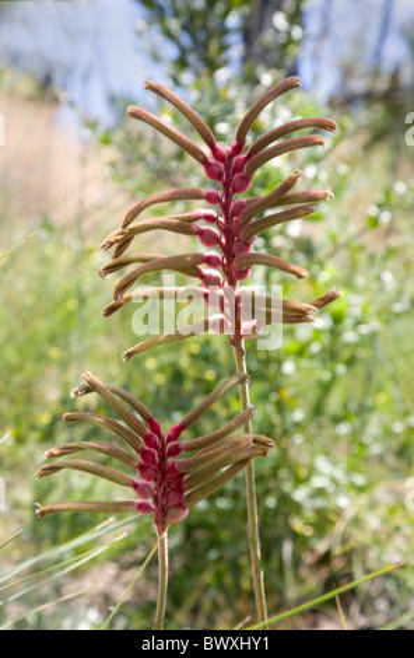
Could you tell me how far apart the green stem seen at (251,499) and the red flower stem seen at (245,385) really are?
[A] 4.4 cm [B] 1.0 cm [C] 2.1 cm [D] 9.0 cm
[A]

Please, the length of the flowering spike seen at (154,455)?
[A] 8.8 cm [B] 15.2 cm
[A]

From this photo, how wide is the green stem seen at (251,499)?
0.3 cm

